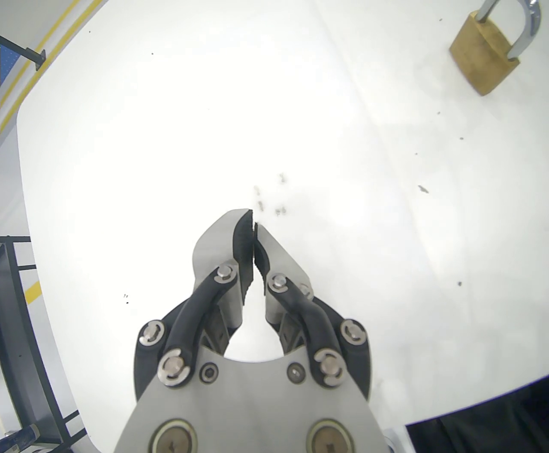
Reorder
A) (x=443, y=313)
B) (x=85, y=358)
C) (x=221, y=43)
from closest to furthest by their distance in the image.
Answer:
(x=443, y=313)
(x=221, y=43)
(x=85, y=358)

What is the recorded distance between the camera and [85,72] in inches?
10.42

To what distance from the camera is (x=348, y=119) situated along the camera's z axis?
0.516 feet

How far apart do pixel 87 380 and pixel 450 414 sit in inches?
15.23

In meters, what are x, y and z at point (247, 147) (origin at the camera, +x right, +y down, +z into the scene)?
(-0.011, -0.073, 0.183)

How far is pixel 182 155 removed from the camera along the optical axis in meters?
0.205

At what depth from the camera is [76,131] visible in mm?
264

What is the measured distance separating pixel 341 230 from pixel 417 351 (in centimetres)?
10.3

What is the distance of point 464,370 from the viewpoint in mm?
131

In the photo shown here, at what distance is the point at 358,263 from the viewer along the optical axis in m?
0.153

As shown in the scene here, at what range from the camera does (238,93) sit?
0.618ft

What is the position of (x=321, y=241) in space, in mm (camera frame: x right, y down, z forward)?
(48, 10, 162)

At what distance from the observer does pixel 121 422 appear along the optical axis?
225 millimetres

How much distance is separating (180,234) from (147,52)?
22.3 centimetres

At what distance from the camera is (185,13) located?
21.3 centimetres

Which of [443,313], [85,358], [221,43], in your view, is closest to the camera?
[443,313]

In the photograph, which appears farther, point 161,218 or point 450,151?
point 161,218

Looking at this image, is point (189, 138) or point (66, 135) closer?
point (189, 138)

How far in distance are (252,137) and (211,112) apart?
5.4 centimetres

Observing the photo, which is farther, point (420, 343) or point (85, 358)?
point (85, 358)

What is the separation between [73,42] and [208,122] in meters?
0.319

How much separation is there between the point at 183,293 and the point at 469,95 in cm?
28.3

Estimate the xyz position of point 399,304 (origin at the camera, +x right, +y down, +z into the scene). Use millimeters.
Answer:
(101, 55, 144)
